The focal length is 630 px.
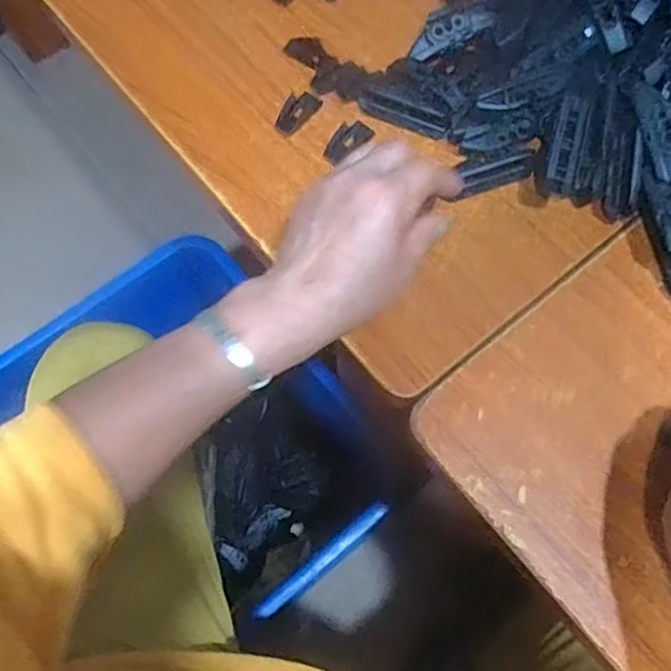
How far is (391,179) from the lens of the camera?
340 millimetres

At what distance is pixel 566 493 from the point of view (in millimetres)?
376

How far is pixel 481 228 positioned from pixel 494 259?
2.5 centimetres

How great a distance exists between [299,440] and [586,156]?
0.590 metres

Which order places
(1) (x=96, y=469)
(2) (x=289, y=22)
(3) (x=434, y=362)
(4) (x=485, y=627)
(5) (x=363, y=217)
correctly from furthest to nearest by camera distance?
(4) (x=485, y=627)
(2) (x=289, y=22)
(3) (x=434, y=362)
(5) (x=363, y=217)
(1) (x=96, y=469)

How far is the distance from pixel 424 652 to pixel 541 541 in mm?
598

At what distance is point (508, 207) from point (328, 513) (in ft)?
1.921

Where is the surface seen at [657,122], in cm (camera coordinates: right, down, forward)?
(21.3, -14.1, 41.6)

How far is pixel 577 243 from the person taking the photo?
438mm

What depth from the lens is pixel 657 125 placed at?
415 millimetres

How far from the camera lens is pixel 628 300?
42.1 centimetres

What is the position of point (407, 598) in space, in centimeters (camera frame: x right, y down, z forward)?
(10.2, 37.4, 89.3)

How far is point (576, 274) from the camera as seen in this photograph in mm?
428

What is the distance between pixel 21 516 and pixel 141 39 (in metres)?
0.400

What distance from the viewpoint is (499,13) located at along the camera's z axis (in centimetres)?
48.1

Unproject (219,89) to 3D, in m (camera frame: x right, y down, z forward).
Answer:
(-0.090, -0.192, 0.491)

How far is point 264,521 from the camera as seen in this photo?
88.2cm

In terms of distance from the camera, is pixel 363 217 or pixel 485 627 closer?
pixel 363 217

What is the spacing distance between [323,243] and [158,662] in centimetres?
29.8

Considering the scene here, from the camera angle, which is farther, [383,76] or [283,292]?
[383,76]

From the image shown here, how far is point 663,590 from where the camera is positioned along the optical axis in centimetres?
35.6

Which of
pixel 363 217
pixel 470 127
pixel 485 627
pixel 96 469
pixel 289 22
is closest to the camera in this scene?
pixel 96 469
